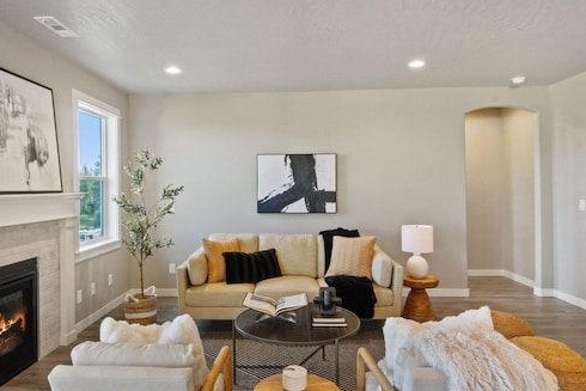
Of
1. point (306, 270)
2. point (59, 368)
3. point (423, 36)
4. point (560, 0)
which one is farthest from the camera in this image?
point (306, 270)

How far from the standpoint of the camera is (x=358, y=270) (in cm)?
386

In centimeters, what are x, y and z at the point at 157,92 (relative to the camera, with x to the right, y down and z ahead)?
(-175, -132, 466)

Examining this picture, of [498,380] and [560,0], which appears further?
[560,0]

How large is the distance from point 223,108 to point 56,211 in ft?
7.80

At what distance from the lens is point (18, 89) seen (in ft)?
8.89

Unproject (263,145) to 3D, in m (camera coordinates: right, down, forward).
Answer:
(-0.39, -0.65, 4.78)

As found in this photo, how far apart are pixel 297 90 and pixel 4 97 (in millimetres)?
3066

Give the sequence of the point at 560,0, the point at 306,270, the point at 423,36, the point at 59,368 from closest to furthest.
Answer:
the point at 59,368 → the point at 560,0 → the point at 423,36 → the point at 306,270

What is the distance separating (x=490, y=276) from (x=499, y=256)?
1.12 feet

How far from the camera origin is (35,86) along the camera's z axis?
2.91 meters

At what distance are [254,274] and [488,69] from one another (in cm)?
324

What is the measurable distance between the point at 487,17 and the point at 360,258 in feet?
7.75

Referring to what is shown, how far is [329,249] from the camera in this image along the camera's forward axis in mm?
4204

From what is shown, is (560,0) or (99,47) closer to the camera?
(560,0)

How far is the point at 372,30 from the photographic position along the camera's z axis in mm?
2886

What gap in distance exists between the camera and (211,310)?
3.56m

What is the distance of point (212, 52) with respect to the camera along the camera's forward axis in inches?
129

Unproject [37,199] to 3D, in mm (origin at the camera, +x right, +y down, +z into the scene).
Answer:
(-2010, 27, 2822)

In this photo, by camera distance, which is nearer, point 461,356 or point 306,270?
point 461,356

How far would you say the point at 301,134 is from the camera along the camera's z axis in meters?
4.78

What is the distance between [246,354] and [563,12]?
351cm

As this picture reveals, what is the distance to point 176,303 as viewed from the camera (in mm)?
4498
